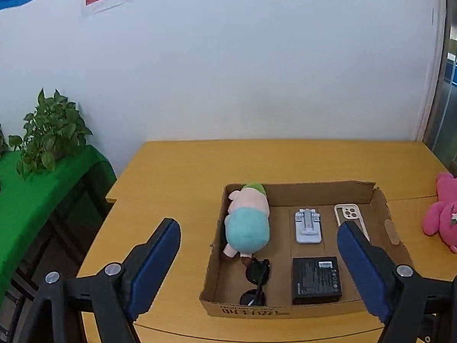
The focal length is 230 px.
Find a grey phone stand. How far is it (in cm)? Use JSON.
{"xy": [305, 224], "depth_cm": 58.6}
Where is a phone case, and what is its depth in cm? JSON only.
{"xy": [348, 210], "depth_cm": 62.6}
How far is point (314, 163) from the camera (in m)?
0.846
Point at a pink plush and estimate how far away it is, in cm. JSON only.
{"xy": [451, 217], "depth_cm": 45.4}
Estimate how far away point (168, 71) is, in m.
0.818
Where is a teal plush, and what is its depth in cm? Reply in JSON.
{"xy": [247, 228], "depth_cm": 49.0}
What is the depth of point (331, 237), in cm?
56.1
